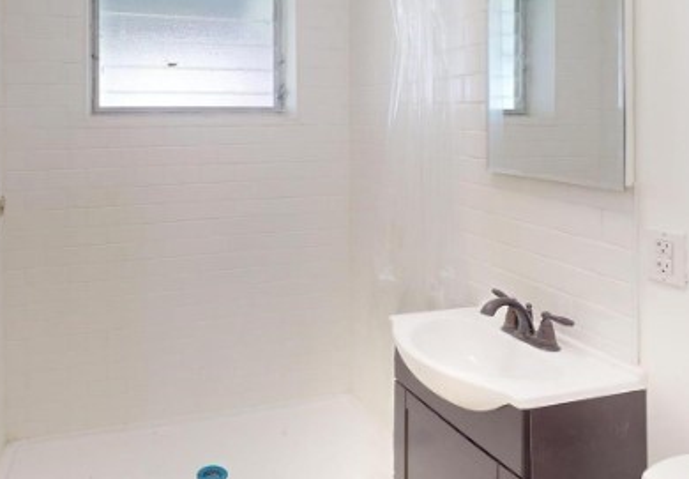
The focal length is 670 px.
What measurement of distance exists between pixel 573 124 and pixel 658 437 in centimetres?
80

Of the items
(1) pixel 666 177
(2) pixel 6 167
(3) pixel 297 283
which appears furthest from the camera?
(3) pixel 297 283

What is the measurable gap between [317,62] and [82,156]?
1.13 metres

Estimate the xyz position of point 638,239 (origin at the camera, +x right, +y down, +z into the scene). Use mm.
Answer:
(683, 0, 1562)

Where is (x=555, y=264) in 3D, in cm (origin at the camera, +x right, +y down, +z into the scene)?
(58, 7, 185)

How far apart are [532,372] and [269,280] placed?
1.65 metres

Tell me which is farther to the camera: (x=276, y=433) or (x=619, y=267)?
(x=276, y=433)

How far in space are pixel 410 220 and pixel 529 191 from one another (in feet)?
1.48

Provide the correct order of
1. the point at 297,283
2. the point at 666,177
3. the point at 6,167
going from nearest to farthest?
1. the point at 666,177
2. the point at 6,167
3. the point at 297,283

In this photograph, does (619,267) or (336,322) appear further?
(336,322)

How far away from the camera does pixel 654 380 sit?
60.7 inches

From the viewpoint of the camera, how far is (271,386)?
320cm

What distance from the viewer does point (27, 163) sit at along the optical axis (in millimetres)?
2736

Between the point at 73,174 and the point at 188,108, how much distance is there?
0.58 meters

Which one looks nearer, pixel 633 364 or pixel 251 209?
pixel 633 364

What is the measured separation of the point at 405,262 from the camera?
2.30 meters

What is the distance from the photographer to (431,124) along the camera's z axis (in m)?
2.22

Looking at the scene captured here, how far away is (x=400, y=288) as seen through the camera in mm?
2330

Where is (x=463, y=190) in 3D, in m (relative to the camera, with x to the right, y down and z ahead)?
(0.40, -0.17, 2.25)

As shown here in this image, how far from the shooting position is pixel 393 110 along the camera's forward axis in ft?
7.40

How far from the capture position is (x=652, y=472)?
1278mm

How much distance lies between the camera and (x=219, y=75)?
3.11 meters

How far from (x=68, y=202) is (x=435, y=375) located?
1.89 metres
